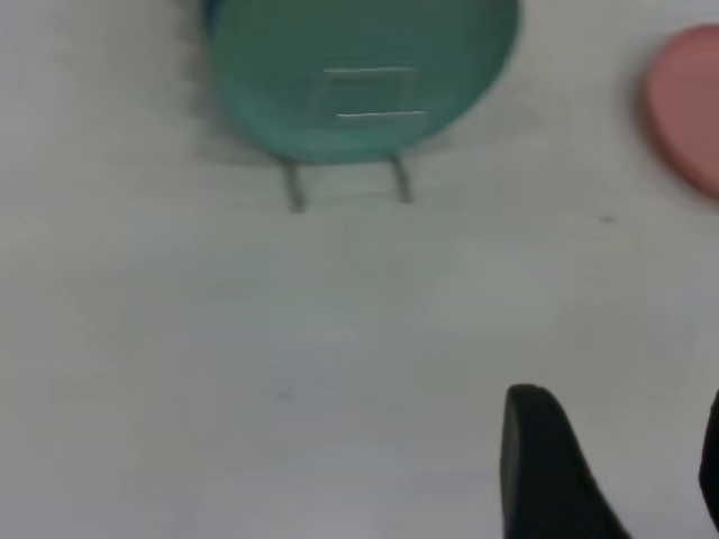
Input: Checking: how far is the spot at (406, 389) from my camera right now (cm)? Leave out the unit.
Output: 39.3
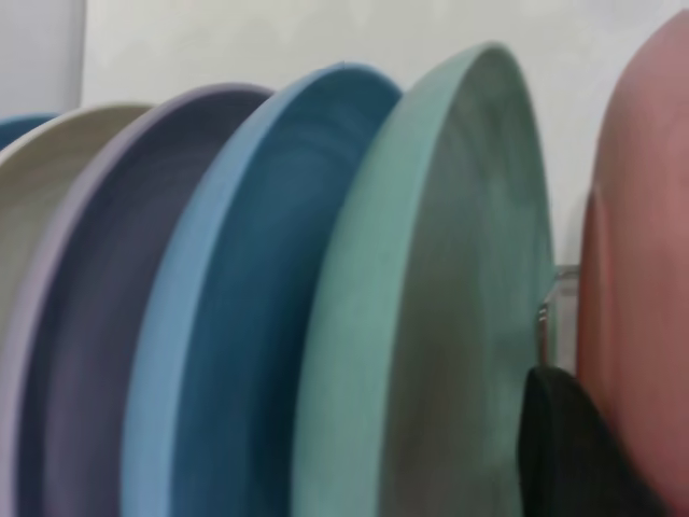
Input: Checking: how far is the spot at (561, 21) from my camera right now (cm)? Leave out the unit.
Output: 24.2
